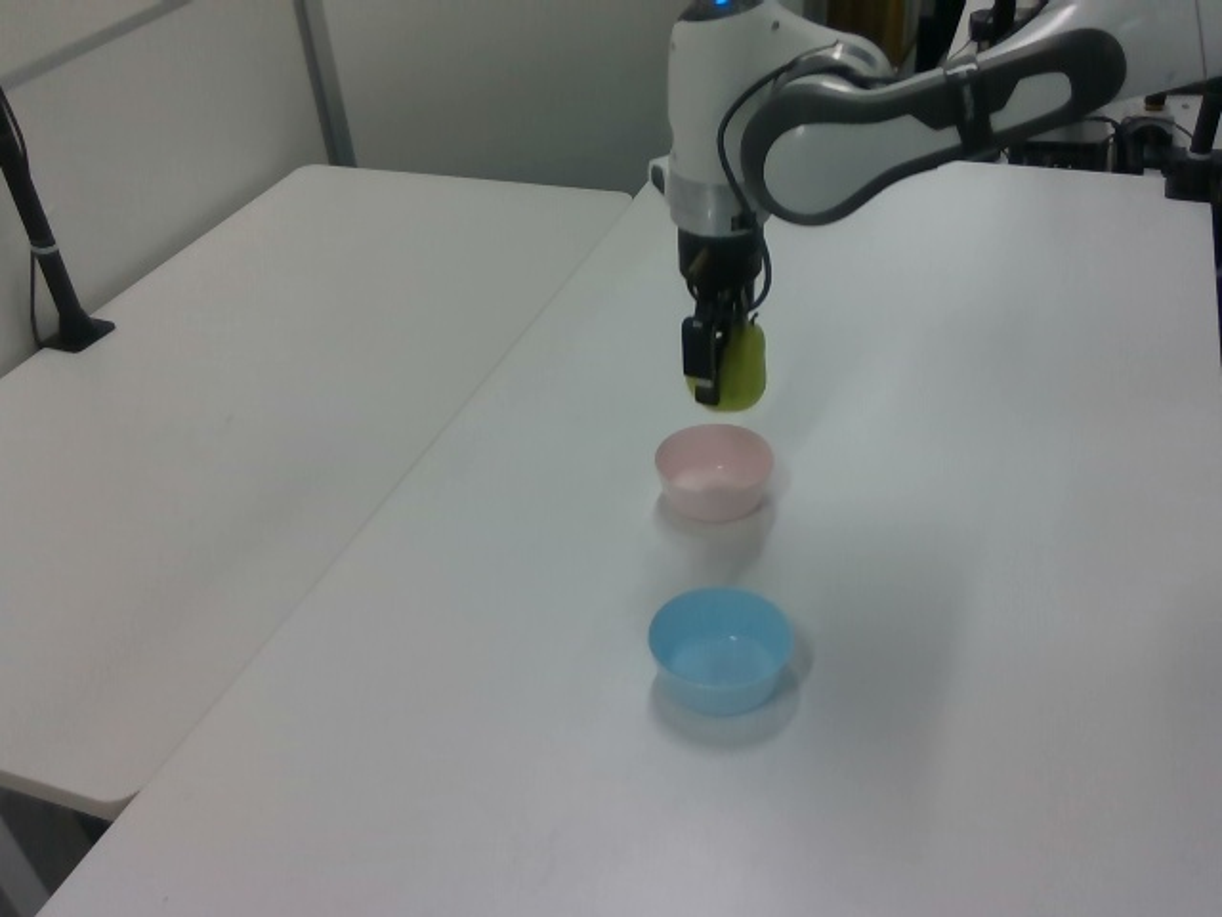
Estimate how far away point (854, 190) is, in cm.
82.2
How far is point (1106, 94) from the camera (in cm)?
77.0
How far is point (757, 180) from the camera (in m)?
0.84
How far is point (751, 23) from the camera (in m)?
0.86
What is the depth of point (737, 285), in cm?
100.0
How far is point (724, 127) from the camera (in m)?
0.90
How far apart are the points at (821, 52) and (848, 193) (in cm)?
12.6
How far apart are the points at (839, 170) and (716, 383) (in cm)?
28.5
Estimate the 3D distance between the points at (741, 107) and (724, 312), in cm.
19.3
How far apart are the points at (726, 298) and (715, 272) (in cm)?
4.2
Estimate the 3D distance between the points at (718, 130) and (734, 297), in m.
0.18
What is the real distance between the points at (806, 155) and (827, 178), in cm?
2.2
